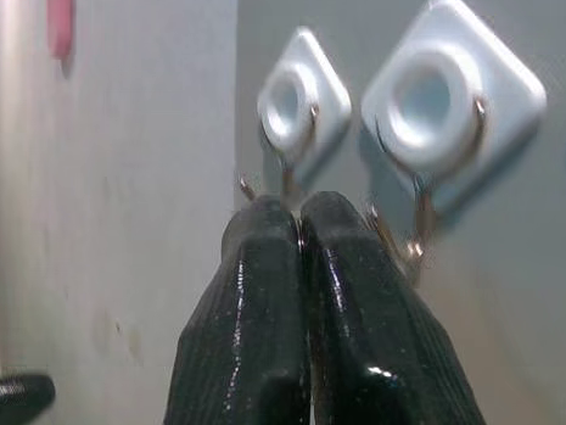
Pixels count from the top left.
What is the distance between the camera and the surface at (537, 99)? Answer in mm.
102

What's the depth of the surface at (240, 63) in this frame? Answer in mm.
209

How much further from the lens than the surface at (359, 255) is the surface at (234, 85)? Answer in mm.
142

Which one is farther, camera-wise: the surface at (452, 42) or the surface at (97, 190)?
surface at (97, 190)

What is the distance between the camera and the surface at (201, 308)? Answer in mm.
69

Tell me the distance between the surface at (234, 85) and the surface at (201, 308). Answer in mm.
162

